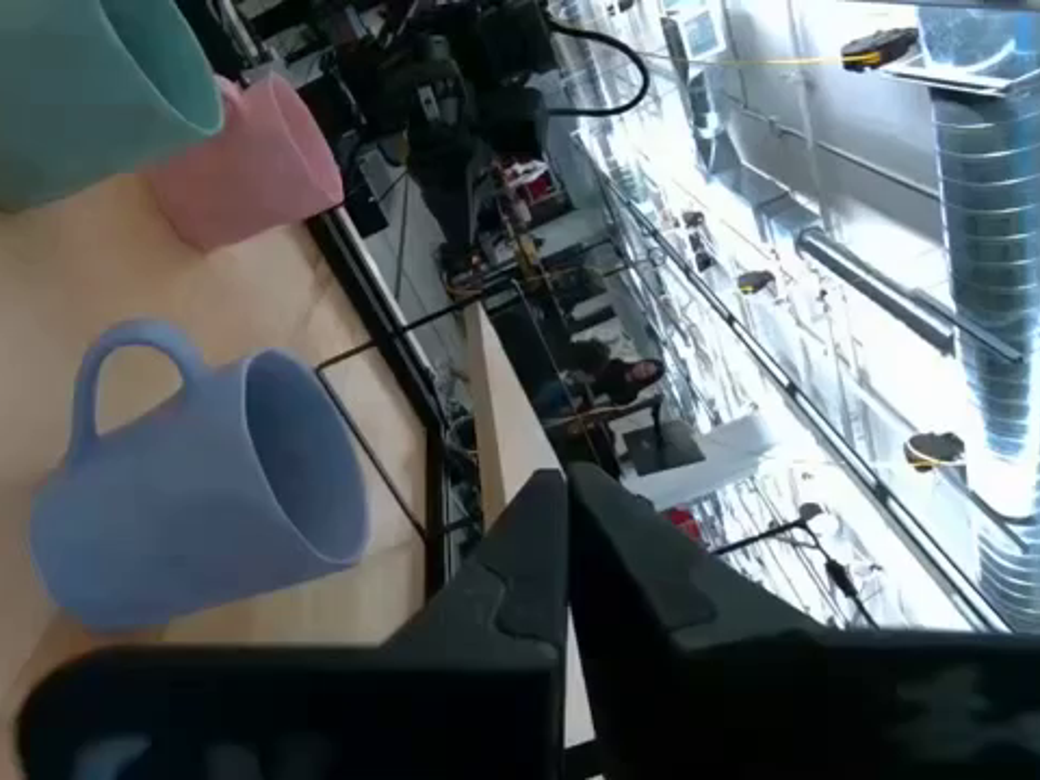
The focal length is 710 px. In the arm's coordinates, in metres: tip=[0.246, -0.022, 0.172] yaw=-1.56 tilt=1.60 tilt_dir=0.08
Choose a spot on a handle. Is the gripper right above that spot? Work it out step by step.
Handle: pixel (157, 334)
Spot straight below the gripper: left of the picture
Gap right in the picture: about -0.049 m (measured in the arm's xy plane; from this camera angle, the point appears right of the landing spot)
Gap up in the picture: about 0.129 m
Picture right, in the arm's axes = (cos(yaw), sin(yaw)) = (cos(-1.56), sin(-1.56)) = (0.011, -1.000)
Picture up, in the arm's axes = (-sin(yaw), cos(yaw)) = (1.000, 0.011)
Move = gap right * picture right + gap up * picture up = -0.049 * (0.011, -1.000) + 0.129 * (1.000, 0.011) = (0.128, 0.050) m
Target = tip + move = (0.246, -0.022) + (0.128, 0.050) = (0.374, 0.028) m
Length of the move = sqrt(0.128^2 + 0.050^2) = 0.137 m
Lined up (within 0.02 m)? 0.137 >= 0.02, so no
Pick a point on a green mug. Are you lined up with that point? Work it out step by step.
Green mug: pixel (55, 89)
Spot straight below the gripper: left of the picture
Gap right in the picture: about -0.144 m (measured in the arm's xy plane; from this camera angle, the point appears right of the landing spot)
Gap up in the picture: about 0.181 m
Picture right, in the arm's axes = (cos(yaw), sin(yaw)) = (cos(-1.56), sin(-1.56)) = (0.011, -1.000)
Picture up, in the arm's axes = (-sin(yaw), cos(yaw)) = (1.000, 0.011)
Move = gap right * picture right + gap up * picture up = -0.144 * (0.011, -1.000) + 0.181 * (1.000, 0.011) = (0.179, 0.146) m
Target = tip + move = (0.246, -0.022) + (0.179, 0.146) = (0.425, 0.124) m
Length of the move = sqrt(0.179^2 + 0.146^2) = 0.231 m
Lined up (within 0.02 m)? 0.231 >= 0.02, so no
